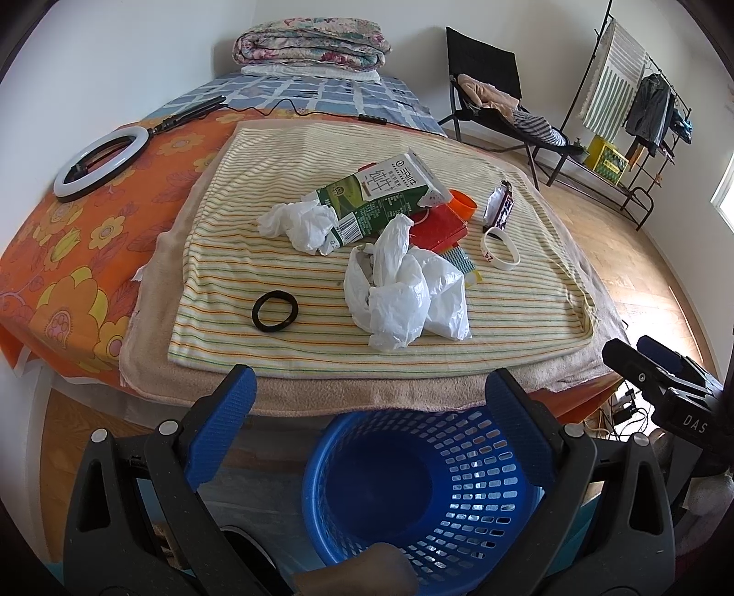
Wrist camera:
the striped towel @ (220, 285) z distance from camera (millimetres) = 228
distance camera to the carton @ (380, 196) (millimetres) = 262
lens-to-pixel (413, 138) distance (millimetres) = 508
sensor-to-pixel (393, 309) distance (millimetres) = 200
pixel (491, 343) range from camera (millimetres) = 252
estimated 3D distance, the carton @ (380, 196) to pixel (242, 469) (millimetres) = 460
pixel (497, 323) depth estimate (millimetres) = 269
